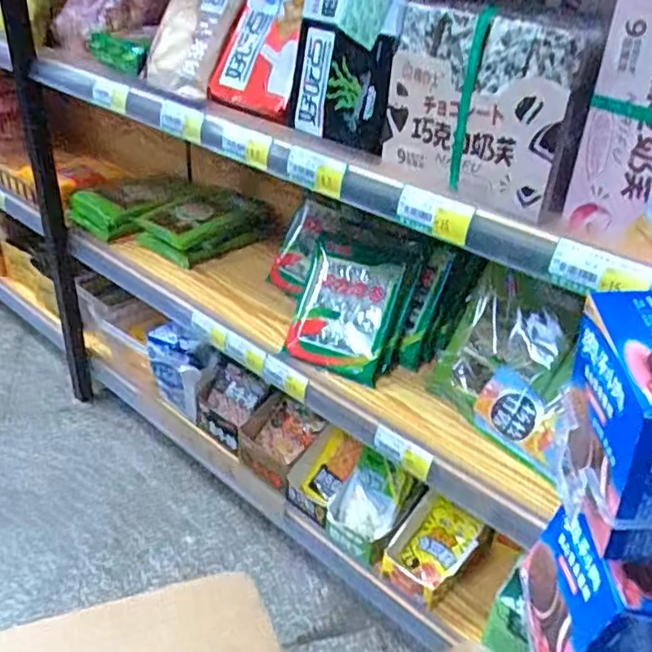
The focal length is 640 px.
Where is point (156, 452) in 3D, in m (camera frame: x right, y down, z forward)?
(-0.318, 0.238, 1.198)

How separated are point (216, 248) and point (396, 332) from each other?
42.0 centimetres

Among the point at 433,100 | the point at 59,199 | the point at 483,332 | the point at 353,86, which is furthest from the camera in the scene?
the point at 59,199

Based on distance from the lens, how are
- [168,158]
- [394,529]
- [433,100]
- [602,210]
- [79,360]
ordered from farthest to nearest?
[79,360], [168,158], [394,529], [433,100], [602,210]

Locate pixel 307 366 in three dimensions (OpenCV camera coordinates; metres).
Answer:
(-0.024, 0.053, 0.849)

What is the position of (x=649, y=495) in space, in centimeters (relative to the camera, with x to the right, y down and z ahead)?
(15.2, 8.0, 30.1)

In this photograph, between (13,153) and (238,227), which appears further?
(13,153)

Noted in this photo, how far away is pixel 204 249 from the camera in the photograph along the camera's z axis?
111.6cm

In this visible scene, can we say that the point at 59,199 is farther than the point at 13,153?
No

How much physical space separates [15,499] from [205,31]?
2.730ft

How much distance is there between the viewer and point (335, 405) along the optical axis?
2.729ft

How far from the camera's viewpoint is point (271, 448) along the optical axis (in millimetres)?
1046

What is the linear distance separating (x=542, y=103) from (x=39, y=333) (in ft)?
3.938

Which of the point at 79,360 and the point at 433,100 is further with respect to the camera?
the point at 79,360

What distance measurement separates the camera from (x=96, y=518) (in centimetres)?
108.3

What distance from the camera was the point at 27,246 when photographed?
126.5 cm

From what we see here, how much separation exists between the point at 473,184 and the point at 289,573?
0.715m

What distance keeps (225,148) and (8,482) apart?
75.5cm

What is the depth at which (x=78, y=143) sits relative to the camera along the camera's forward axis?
134.0 centimetres

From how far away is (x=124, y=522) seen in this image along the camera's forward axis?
1085mm

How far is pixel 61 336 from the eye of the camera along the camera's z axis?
54.17 inches

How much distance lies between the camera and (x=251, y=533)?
1.088m

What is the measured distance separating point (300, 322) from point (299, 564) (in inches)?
16.93
